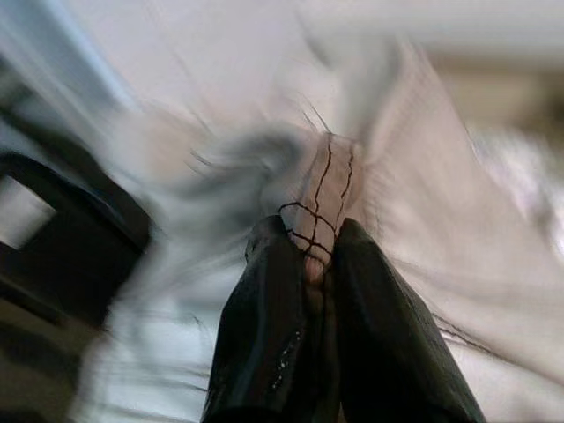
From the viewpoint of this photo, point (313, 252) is 7.5 centimetres away.
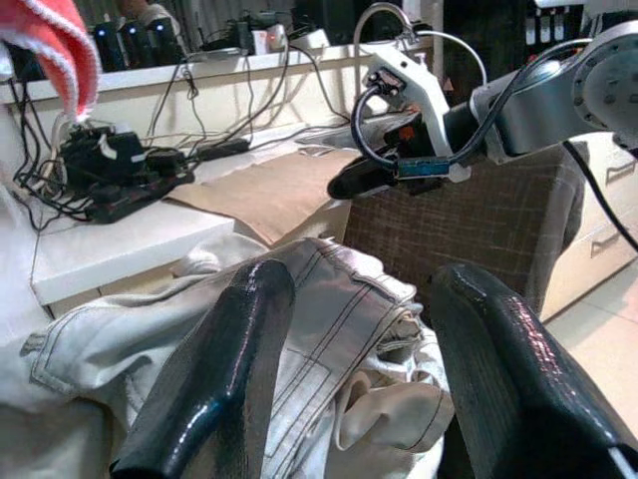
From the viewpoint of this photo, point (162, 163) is 78.3 centimetres away.
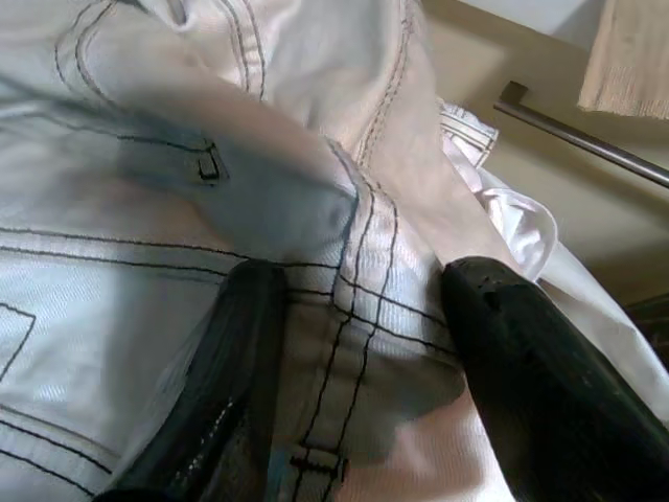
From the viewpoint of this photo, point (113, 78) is 11.4 centimetres away.
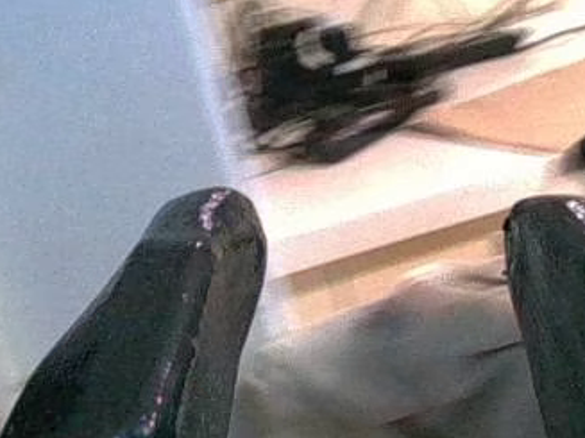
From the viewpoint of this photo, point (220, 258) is 8.1 centimetres away.
